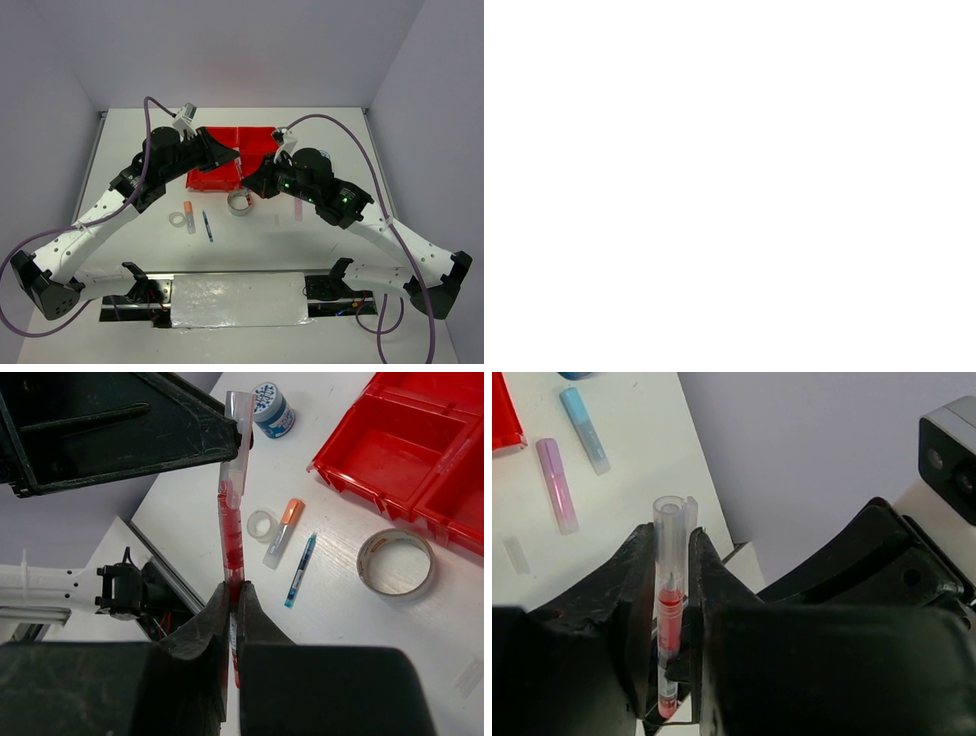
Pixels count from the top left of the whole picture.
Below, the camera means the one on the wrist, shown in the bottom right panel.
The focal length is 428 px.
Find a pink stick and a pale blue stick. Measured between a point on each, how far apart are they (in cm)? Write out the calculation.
Pink stick: at (556, 484), depth ≈ 50.9 cm
Pale blue stick: at (584, 431), depth ≈ 55.6 cm
Gap across the image ≈ 7.4 cm
Depth gap = 55.6 - 50.9 = 4.7 cm
Straight-line distance = √(gap across the image² + depth gap²) = √(7.4² + 4.7²) = 8.8 cm
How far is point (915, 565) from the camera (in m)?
0.174
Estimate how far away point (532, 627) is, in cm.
4.1
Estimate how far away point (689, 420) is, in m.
0.767
